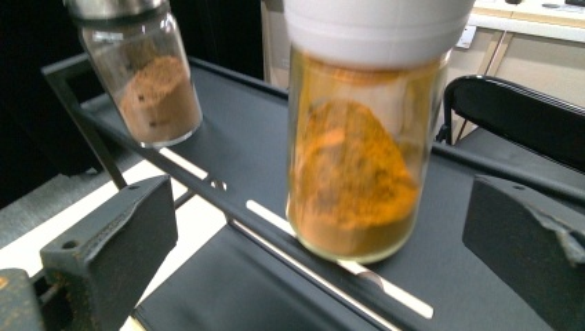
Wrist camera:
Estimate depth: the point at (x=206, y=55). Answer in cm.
The camera is 145.2 centimeters from the point at (x=206, y=55).
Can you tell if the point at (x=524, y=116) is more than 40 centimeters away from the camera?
Yes.
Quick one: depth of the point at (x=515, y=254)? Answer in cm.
Roughly 7.5 centimeters.
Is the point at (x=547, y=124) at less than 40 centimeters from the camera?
No.
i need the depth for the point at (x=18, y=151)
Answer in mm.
Around 1088 millimeters.
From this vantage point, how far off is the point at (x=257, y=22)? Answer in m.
The depth is 1.569 meters.
